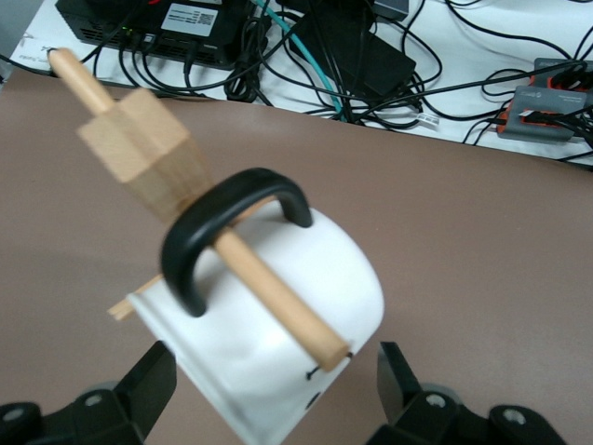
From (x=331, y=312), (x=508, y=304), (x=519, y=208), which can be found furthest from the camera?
(x=519, y=208)

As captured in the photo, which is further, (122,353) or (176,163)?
(122,353)

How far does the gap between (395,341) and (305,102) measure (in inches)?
13.82

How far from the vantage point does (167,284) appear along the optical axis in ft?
0.39

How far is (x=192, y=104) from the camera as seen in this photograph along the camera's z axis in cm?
52.1

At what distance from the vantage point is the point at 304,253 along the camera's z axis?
0.15 meters

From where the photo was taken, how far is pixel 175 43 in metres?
0.53

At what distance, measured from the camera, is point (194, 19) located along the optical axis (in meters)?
0.53

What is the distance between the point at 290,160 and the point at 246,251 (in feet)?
1.28

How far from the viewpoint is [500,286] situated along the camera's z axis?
17.21 inches

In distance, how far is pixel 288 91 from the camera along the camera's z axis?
1.773ft

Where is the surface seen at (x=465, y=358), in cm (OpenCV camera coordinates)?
(19.5, 15.7, 40.8)

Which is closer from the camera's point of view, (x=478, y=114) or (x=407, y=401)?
(x=407, y=401)

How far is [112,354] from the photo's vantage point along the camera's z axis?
1.338 ft

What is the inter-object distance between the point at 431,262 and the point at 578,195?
0.23 metres

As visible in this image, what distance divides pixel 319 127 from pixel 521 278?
32.7 cm

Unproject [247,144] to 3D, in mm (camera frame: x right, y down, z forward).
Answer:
(-68, -107, 500)

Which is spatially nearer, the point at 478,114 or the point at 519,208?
the point at 519,208

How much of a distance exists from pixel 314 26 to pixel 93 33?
336 mm

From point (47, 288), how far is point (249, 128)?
0.32 m

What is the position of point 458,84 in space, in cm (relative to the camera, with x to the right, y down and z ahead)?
(24.7, -21.1, 54.8)

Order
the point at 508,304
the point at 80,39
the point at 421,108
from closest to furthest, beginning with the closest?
the point at 508,304
the point at 421,108
the point at 80,39

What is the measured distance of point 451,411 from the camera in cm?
10.0
